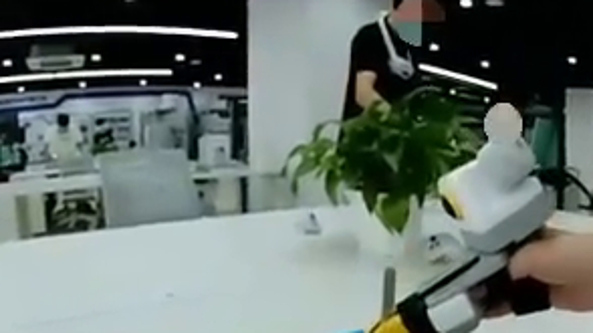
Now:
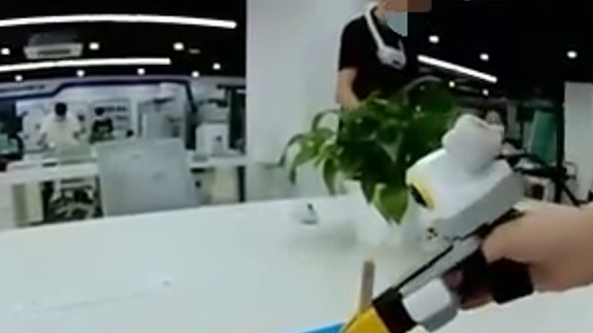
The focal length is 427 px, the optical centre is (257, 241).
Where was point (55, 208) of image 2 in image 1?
[58, 219]
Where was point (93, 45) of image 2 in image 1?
[95, 56]
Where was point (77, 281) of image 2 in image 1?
[80, 293]
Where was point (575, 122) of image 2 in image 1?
[576, 127]
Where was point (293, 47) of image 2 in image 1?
[294, 57]
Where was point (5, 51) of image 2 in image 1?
[7, 62]
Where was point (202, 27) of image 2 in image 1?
[203, 38]
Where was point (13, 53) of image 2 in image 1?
[15, 64]
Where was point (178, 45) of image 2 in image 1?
[180, 56]
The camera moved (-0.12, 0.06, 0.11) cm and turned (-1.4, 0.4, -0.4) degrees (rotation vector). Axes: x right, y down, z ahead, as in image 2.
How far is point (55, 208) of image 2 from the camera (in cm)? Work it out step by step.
Same point in image 1: (58, 219)
Lens distortion: too large to triangulate
Estimated depth ≈ 386.2 cm
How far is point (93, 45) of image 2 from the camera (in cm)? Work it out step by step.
Same point in image 1: (95, 56)
Lens distortion: too large to triangulate
Estimated depth ≈ 451.8 cm
